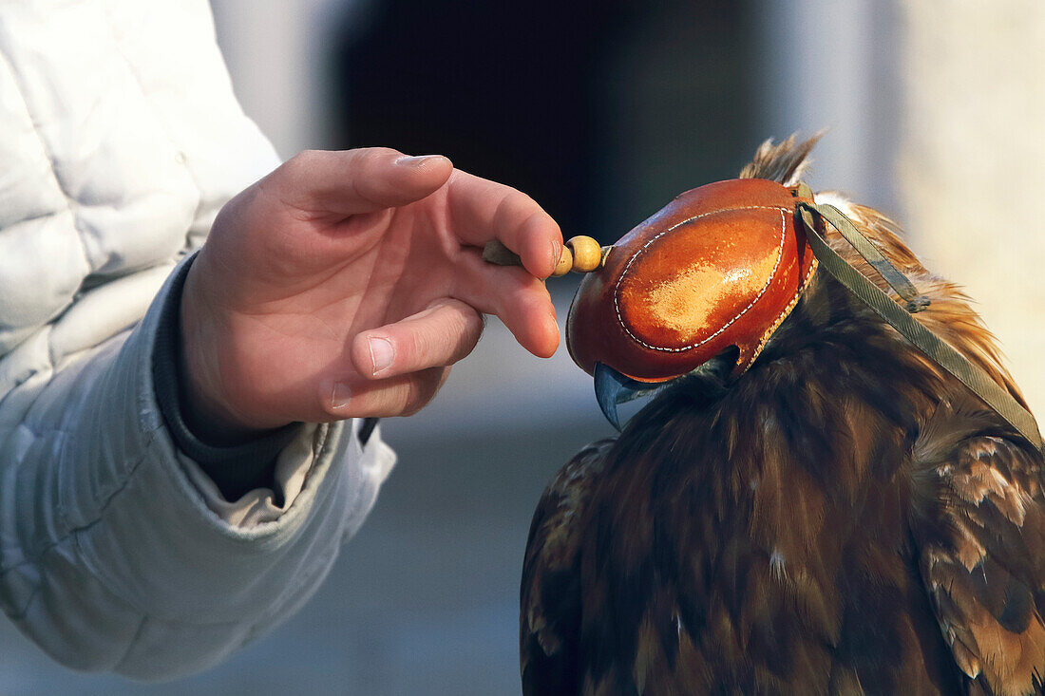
I'm about to grab the orange leather hood at [693, 283]. How wide is it?

approximately 6.2 cm

how long the orange leather hood at [693, 283] in real life

approximately 10.0 cm

What's the depth to the orange leather hood at [693, 283]?

approximately 49.9 cm

